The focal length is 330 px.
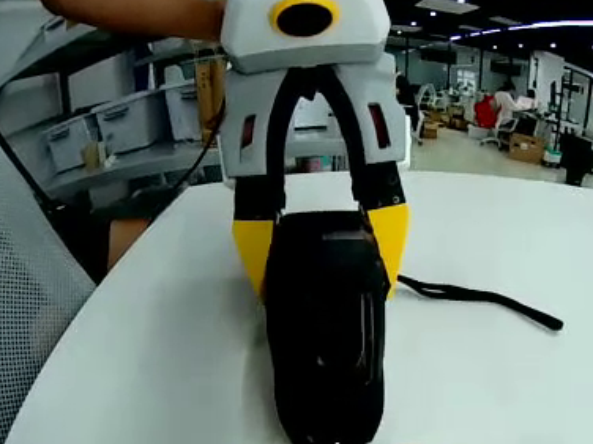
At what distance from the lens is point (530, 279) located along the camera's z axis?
218 millimetres

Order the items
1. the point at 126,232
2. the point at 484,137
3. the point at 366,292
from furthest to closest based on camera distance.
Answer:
1. the point at 484,137
2. the point at 126,232
3. the point at 366,292

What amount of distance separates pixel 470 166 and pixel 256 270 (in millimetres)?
3759

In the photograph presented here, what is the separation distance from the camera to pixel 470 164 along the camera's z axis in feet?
11.050

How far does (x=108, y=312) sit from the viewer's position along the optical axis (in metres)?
0.231

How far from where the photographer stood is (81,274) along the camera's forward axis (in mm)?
271

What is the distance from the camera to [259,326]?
20.2cm

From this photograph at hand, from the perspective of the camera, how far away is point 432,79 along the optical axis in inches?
210.19

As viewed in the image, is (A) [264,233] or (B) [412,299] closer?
(A) [264,233]

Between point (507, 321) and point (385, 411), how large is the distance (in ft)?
0.360

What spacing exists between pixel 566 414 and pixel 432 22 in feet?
21.336

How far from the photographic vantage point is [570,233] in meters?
0.291

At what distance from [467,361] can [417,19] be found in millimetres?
6427

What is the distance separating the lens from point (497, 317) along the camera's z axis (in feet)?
0.602

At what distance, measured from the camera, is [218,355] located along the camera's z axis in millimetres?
181

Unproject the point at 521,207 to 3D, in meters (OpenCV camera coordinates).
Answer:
(0.283, -0.033, 0.360)

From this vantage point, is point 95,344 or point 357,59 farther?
point 95,344

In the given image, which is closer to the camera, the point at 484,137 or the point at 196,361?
the point at 196,361

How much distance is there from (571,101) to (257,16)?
629.6cm

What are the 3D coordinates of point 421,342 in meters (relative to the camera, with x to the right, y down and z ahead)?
(0.072, 0.068, 0.173)

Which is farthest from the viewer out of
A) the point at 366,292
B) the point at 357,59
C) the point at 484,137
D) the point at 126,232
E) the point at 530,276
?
the point at 484,137

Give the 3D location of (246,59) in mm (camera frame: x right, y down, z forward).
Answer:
(-26, -79, 145)

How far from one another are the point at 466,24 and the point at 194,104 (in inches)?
232.03
